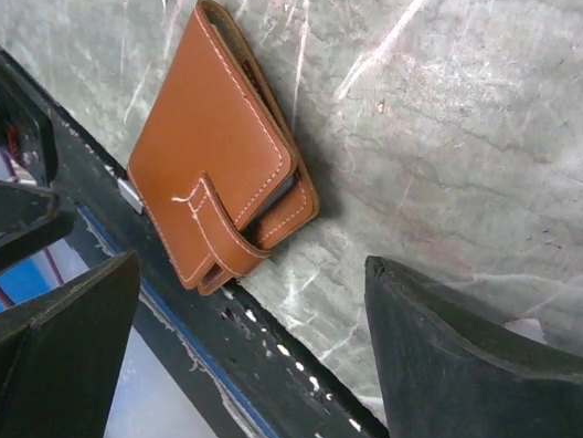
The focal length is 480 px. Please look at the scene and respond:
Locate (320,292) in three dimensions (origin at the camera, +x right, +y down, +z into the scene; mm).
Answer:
(11, 27, 180)

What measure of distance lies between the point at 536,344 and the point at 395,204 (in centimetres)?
6.5

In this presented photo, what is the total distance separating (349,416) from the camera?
0.19 m

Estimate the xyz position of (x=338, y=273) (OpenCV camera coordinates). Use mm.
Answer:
(16, 19, 169)

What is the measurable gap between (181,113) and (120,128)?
97mm

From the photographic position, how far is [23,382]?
0.08 m

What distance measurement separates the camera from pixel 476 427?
0.229 ft

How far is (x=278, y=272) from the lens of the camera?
0.640ft

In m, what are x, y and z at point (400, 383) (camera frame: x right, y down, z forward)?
(0.024, 0.036, 0.108)

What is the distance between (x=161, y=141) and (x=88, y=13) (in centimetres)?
10.3

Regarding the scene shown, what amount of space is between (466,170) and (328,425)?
13.2 cm

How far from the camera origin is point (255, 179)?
157 mm

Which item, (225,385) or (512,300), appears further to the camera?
(225,385)

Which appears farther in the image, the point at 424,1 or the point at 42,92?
the point at 42,92

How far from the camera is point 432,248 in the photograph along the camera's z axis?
0.14 m

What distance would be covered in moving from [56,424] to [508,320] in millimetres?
108

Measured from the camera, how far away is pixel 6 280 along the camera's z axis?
0.53 meters

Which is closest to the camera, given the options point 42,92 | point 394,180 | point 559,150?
point 559,150

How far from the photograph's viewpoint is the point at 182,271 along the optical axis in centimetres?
21.4

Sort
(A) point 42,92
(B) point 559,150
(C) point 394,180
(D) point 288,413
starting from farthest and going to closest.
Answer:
(A) point 42,92, (D) point 288,413, (C) point 394,180, (B) point 559,150

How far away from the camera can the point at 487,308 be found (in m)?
0.13

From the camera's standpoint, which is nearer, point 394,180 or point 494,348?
point 494,348

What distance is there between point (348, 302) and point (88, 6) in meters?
0.20
